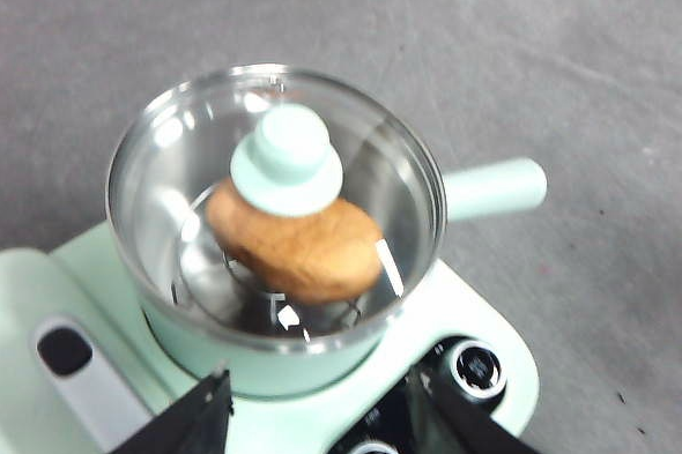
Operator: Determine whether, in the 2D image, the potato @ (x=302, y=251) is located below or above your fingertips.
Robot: Above
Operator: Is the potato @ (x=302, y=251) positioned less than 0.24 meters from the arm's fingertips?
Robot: Yes
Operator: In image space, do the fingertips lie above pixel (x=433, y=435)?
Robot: Yes
